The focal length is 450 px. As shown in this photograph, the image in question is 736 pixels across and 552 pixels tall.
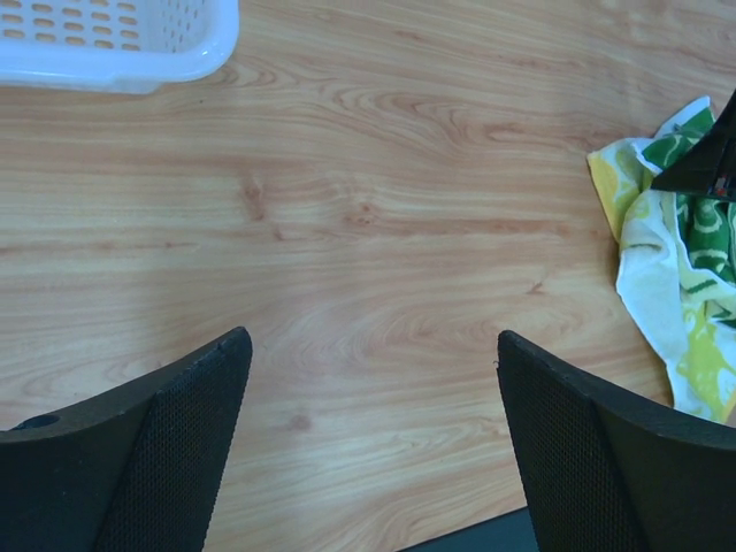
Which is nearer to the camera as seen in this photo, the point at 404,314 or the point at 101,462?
the point at 101,462

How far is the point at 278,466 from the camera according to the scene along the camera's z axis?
32.4 cm

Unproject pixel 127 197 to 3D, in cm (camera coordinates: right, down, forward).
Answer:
(-16.6, -5.5, 29.7)

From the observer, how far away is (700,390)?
0.540 m

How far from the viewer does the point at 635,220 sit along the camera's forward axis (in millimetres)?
469

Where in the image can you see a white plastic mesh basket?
(115,52)

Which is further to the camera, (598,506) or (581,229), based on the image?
(581,229)

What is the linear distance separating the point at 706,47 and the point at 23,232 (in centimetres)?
81.5

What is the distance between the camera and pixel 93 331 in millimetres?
282

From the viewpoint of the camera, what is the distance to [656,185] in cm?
47.9

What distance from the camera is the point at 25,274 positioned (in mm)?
269

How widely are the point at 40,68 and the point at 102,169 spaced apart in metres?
0.108

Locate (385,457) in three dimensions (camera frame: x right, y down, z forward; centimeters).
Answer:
(0.8, 14.3, 36.0)

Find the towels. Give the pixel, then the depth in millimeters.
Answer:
[673,270], 492 millimeters

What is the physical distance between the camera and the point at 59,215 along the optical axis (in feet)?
0.917

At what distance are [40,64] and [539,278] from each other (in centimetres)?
41.2

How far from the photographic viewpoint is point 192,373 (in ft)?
0.336

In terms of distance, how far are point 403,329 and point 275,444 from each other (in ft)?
0.440

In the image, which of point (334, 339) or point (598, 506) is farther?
point (334, 339)
